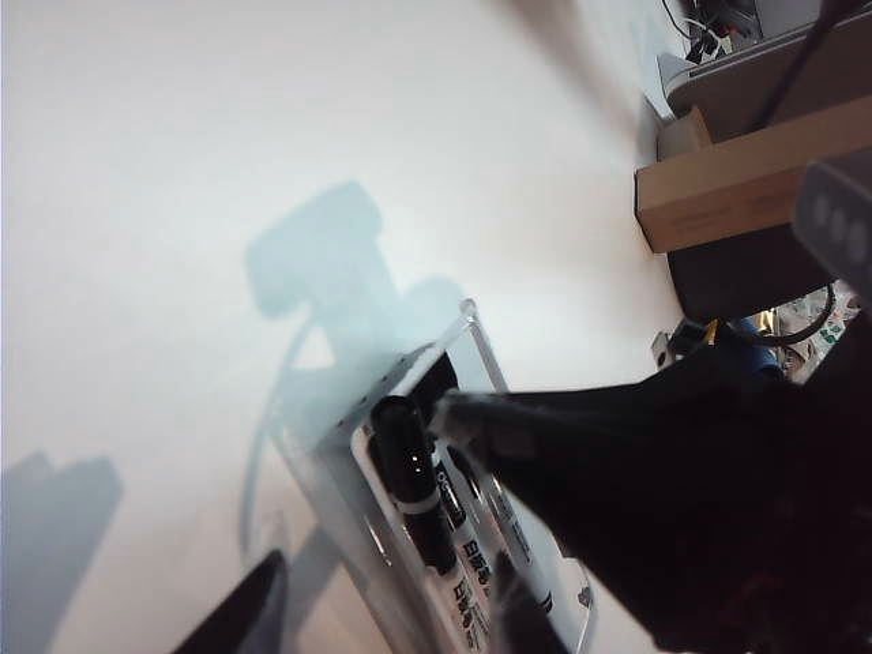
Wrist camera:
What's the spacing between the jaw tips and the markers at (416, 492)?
It's 9.4 cm.

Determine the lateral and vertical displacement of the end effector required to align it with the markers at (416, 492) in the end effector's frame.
Move 0.1 cm left and 5.6 cm down.

